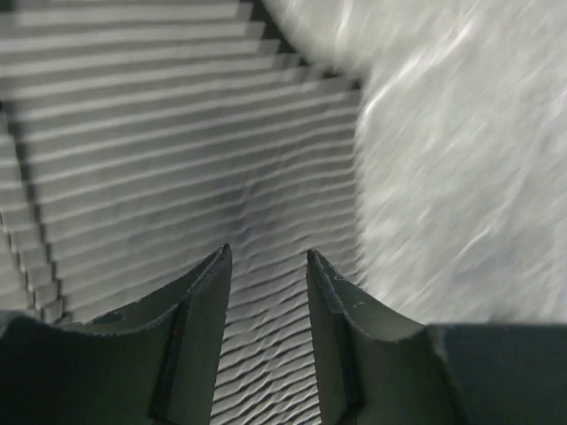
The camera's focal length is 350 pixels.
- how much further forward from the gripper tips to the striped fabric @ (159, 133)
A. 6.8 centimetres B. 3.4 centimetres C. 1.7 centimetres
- A. 6.8 centimetres
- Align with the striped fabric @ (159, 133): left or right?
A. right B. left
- B. left
